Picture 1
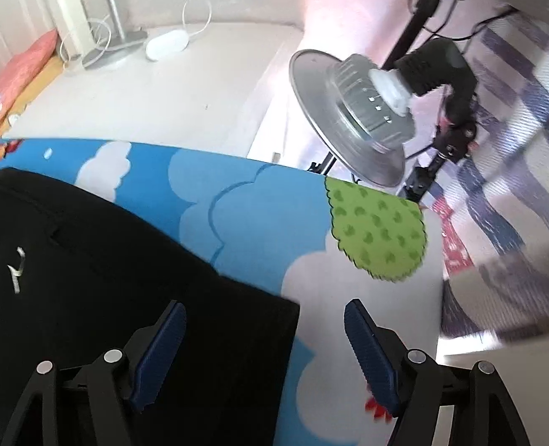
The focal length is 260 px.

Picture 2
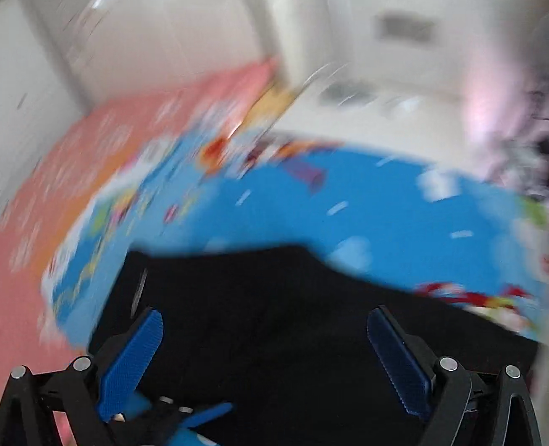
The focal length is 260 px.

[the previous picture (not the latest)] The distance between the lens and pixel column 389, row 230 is 172 millimeters.
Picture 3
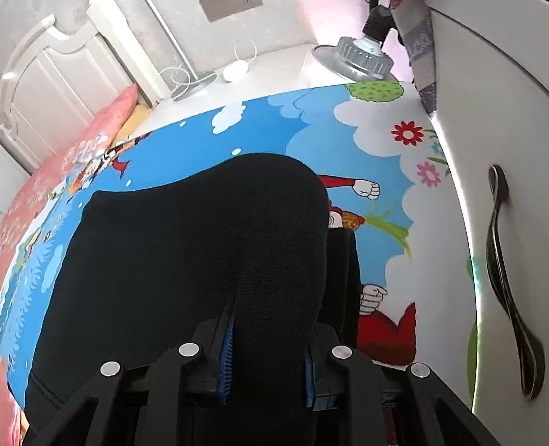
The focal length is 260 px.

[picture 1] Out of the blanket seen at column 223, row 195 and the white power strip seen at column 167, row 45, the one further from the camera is the white power strip.
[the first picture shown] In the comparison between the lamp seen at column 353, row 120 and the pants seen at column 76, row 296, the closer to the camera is the pants.
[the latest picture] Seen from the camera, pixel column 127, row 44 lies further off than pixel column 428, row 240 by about 425 millimeters.
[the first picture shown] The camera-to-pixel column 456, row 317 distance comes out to 130 millimeters.
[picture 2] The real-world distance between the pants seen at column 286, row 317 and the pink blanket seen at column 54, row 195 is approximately 1037 millimeters.
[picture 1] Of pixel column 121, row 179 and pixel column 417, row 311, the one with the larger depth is pixel column 121, row 179.
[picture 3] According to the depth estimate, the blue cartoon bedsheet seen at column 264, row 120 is 334 millimeters from the camera.
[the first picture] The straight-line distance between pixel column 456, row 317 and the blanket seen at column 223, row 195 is 180 millimeters.
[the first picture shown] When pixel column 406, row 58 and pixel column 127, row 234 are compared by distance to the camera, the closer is pixel column 127, row 234.
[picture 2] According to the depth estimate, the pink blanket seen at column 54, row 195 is 761 millimeters from the camera.
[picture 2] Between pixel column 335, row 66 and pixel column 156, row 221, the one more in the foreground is pixel column 156, row 221.
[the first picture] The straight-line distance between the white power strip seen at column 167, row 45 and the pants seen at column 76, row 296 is 386 millimeters.
